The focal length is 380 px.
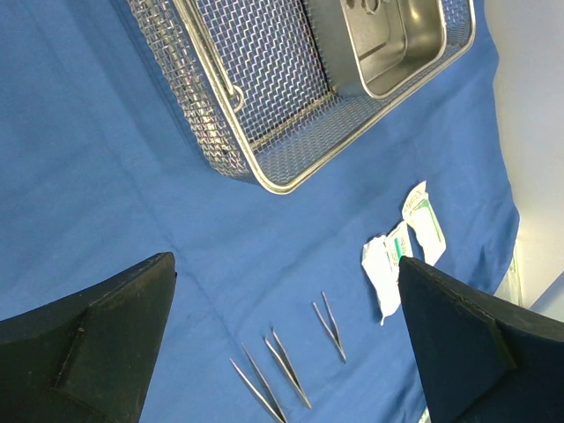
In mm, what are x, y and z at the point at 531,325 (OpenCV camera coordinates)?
(50, 23, 75)

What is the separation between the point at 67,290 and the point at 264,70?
0.717ft

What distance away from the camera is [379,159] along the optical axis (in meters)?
0.436

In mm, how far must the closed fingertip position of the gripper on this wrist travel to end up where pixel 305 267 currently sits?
231

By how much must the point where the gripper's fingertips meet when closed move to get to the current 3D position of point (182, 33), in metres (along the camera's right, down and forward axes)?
(-0.055, -0.115, 0.057)

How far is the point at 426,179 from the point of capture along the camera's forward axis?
0.510 m

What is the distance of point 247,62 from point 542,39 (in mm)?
506

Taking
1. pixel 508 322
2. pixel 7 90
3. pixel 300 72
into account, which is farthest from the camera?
pixel 300 72

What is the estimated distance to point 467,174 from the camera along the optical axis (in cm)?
59.3

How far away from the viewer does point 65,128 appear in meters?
0.230

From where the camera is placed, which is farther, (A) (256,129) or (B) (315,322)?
(B) (315,322)

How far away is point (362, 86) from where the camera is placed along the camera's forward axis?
34.6 centimetres

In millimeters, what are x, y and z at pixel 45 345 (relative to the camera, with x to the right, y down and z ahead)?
(-44, 25, 71)

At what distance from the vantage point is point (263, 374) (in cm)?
35.5

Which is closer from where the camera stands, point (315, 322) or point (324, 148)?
point (324, 148)

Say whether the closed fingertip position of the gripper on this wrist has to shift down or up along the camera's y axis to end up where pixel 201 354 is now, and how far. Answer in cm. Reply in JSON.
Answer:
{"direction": "down", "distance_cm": 9.8}

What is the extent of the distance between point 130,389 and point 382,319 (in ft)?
1.350

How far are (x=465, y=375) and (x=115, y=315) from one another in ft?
0.292

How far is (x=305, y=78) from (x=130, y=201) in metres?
0.189

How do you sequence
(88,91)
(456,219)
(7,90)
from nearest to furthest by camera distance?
(7,90) < (88,91) < (456,219)

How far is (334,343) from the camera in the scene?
419mm

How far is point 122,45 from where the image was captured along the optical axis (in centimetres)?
24.5

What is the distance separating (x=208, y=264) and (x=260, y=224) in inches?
2.31

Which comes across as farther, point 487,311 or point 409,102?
point 409,102

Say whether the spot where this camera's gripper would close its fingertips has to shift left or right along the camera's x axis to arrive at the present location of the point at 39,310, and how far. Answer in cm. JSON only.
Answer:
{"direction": "left", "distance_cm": 5.8}

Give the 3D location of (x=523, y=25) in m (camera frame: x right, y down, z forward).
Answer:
(0.365, -0.279, 0.560)

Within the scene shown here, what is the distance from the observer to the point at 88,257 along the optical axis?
9.67 inches
